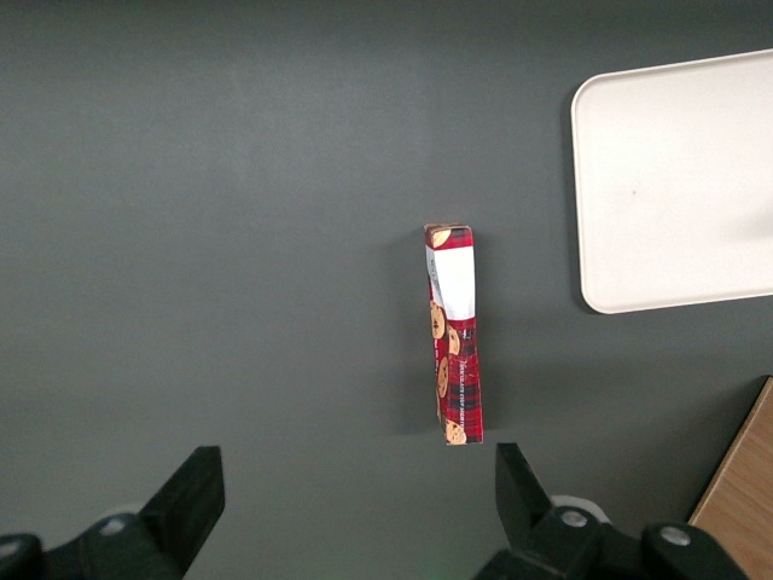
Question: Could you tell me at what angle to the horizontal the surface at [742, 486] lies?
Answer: 38 degrees

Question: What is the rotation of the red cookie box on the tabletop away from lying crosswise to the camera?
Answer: 85 degrees

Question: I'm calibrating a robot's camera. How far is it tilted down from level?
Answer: 79 degrees

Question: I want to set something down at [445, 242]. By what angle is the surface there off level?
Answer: 9 degrees

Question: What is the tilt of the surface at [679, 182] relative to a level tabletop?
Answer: 0 degrees

